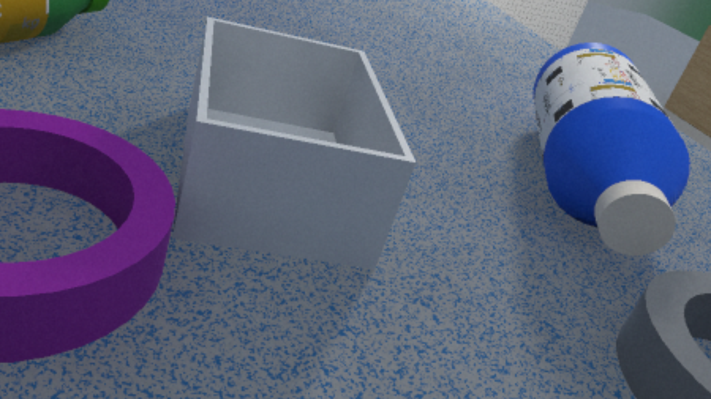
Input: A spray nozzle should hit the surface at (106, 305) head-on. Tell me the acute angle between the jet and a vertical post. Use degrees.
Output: 90
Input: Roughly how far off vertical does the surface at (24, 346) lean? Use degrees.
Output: 0
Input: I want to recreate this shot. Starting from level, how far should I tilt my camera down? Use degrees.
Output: 29
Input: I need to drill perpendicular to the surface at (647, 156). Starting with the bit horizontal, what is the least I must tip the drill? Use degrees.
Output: 61
